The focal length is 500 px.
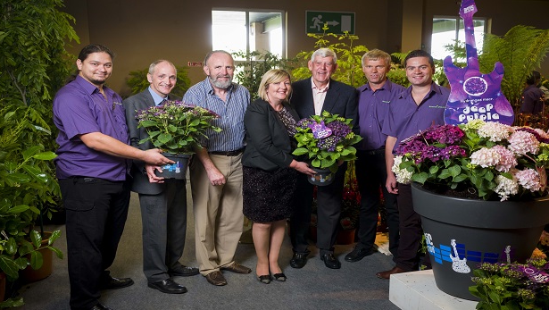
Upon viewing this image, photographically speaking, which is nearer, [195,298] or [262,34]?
[195,298]

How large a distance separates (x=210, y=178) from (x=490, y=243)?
1.75 meters

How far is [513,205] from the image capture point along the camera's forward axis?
216 cm

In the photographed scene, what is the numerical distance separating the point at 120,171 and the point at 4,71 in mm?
1139

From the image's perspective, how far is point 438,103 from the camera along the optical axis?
3.21 m

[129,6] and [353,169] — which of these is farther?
[129,6]

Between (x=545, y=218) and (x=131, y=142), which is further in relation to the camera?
(x=131, y=142)

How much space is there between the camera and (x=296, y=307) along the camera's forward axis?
3.05 metres

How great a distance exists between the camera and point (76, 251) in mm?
2832

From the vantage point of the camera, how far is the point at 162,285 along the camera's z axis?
328cm

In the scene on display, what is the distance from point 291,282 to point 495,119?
1695 millimetres

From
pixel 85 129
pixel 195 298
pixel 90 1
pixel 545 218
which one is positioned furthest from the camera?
pixel 90 1

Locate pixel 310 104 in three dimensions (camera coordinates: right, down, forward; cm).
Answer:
(26, -37, 364)

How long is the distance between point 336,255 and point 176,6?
674 centimetres

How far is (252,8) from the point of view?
382 inches

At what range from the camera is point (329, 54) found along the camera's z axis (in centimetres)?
353

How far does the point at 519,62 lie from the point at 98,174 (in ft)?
10.7

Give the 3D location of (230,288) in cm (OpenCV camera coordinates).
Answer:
(-30, 90, 337)

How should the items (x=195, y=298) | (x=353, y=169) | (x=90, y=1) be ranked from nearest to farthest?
(x=195, y=298) < (x=353, y=169) < (x=90, y=1)

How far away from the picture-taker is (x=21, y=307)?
306 centimetres

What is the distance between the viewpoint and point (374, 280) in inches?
137

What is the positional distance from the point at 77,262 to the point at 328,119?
5.69 ft

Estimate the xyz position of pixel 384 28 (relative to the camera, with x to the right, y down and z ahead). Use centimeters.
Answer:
(231, -266, 1043)
